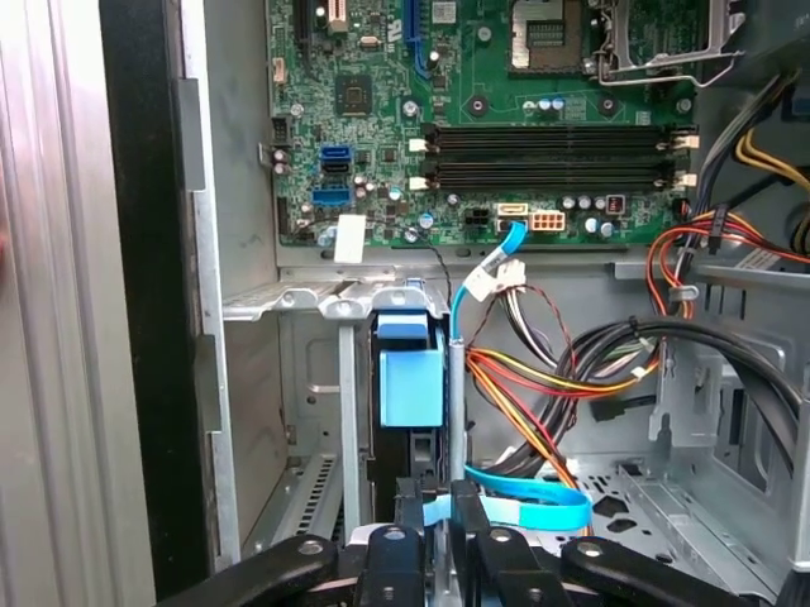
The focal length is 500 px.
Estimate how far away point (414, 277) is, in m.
0.309
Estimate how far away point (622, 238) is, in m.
0.298
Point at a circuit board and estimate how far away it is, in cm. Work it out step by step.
Position in the image: (358, 89)
Edge pixels: (272, 123), (690, 123)
Size in the image = 690 - 272 = 418 px
Real size ≈ 24.0 cm
Distance from the camera = focal length * real size / size in the image = 500 * 24.0 / 418 = 28.7 cm
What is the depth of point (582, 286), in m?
0.316
